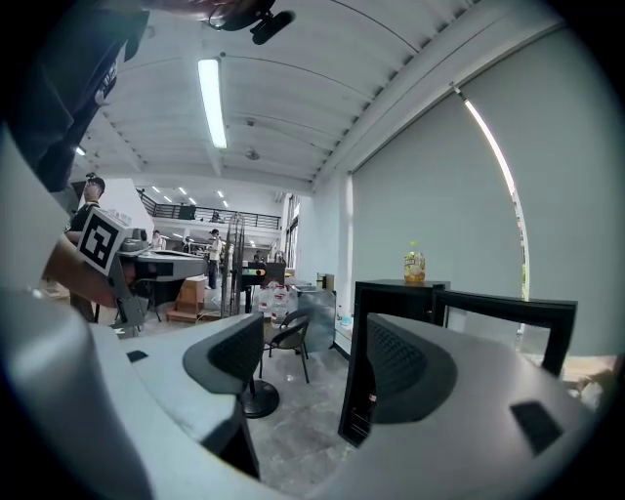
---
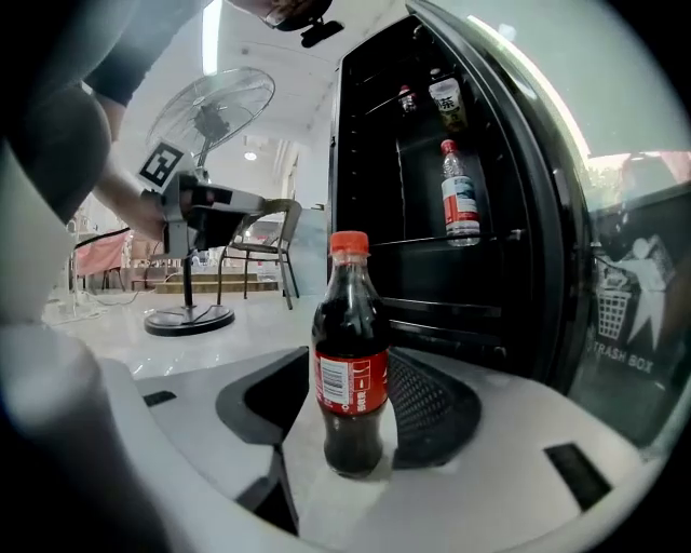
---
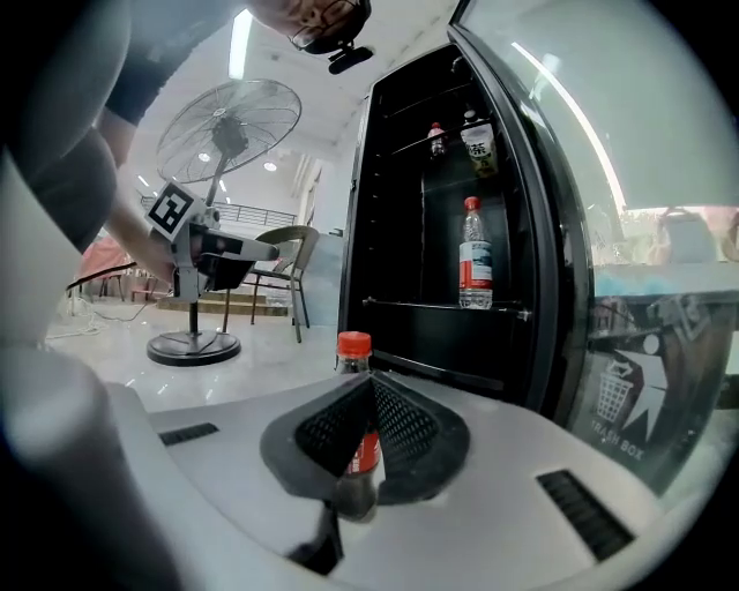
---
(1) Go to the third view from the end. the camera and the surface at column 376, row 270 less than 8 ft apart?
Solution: Yes
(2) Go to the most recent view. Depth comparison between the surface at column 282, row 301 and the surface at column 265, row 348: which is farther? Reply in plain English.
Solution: The surface at column 282, row 301 is the more distant one.
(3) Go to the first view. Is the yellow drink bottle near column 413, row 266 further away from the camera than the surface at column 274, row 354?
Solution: No
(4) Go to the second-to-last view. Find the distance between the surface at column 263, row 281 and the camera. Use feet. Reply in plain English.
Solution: 6.3 ft, roughly.
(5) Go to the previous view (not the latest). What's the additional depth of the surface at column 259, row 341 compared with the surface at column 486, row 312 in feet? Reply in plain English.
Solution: Roughly 0.9 ft.
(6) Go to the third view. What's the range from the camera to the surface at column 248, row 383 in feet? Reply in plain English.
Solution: Approximately 1.4 ft.
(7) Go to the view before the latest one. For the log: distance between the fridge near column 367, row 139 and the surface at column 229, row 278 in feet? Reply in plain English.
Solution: Around 7.4 ft.
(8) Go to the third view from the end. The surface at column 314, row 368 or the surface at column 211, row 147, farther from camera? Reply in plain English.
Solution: The surface at column 211, row 147 is the more distant one.
